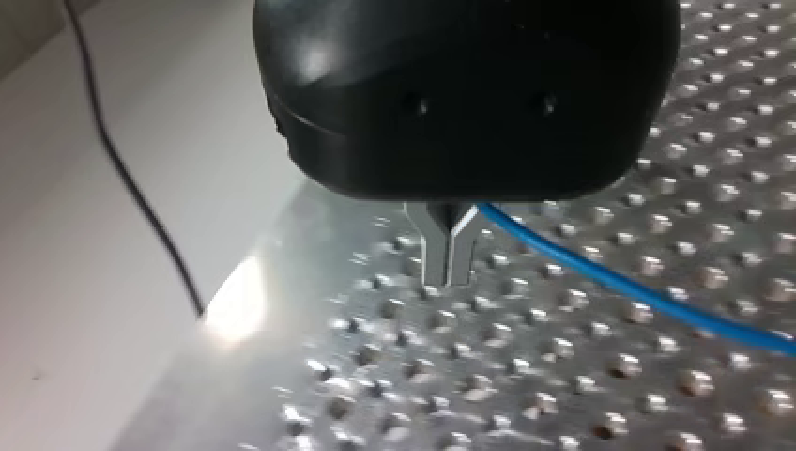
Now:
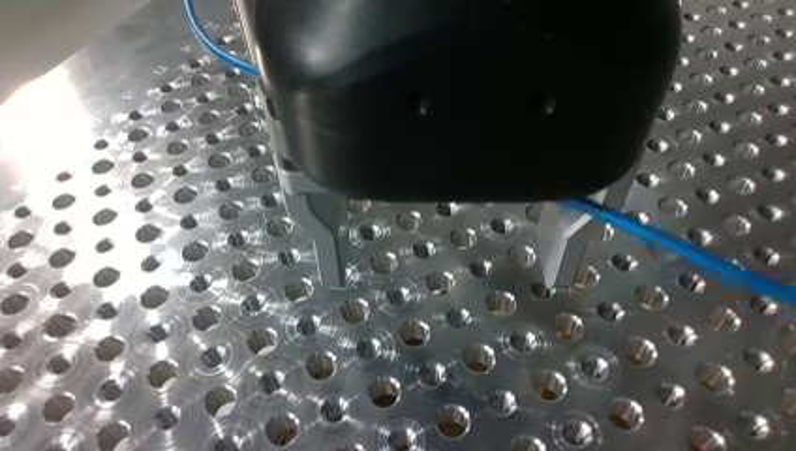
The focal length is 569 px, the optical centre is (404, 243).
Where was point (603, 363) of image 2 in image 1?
out of view
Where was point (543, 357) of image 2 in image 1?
out of view
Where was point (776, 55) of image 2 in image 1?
out of view
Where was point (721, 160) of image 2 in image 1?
out of view
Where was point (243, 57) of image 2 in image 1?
hidden
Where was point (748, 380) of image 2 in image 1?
out of view
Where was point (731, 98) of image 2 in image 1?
out of view
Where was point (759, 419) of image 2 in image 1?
out of view
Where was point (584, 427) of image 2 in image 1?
out of view
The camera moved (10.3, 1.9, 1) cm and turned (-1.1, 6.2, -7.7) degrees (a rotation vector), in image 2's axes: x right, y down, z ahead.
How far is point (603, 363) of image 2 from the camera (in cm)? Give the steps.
In image 1: out of view, so can't triangulate
Depth ≈ 15.9 cm
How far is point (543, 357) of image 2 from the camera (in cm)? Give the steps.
In image 1: out of view, so can't triangulate
Depth ≈ 16.1 cm
